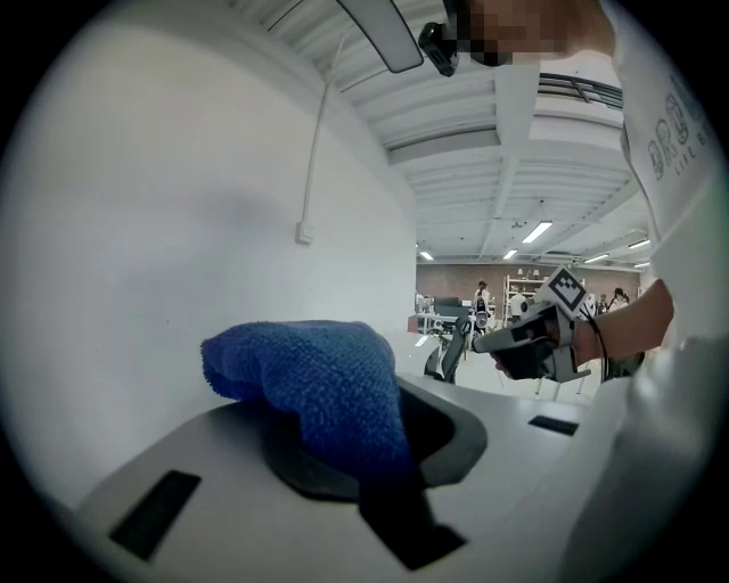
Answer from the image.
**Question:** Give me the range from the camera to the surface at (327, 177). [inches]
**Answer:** 32.8 inches

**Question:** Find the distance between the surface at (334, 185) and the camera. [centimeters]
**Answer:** 88.6 centimeters

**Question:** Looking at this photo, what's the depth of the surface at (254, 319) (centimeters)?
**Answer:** 55.7 centimeters

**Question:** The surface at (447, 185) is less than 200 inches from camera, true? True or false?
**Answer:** True

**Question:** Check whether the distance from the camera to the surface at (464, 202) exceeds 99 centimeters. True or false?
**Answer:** True

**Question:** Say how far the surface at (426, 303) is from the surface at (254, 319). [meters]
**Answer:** 3.890 meters

